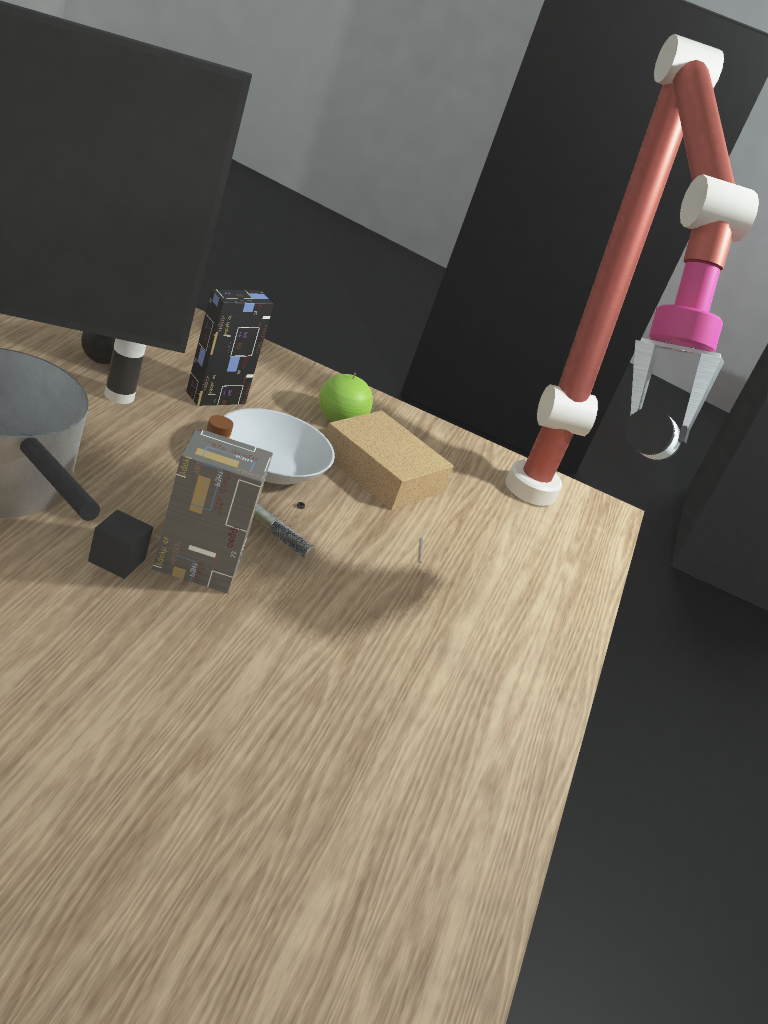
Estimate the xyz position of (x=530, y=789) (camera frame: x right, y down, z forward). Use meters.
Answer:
(0.159, 0.300, 1.223)

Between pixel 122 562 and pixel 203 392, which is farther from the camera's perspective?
pixel 203 392

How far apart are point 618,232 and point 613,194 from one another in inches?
59.30

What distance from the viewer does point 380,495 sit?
1.602m

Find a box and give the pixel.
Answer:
(387, 459)

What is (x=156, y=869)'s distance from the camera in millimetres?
994

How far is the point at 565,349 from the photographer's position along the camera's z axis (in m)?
3.225

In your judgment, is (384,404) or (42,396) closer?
(42,396)

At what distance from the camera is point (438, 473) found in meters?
1.630

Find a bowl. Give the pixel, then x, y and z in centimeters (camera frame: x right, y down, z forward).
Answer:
(285,443), at (-14.2, -9.9, 163.1)

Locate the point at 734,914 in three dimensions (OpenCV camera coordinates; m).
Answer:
(0.659, 0.757, 2.125)

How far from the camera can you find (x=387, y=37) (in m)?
4.268

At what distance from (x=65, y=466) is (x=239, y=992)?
0.666 meters

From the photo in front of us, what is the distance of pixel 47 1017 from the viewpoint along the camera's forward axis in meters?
0.858

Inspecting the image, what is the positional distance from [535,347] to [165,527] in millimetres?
2132

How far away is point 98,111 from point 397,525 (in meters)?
0.650

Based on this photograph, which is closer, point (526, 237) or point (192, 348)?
point (192, 348)

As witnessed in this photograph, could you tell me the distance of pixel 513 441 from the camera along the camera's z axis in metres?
3.403

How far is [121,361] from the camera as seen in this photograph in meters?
1.565
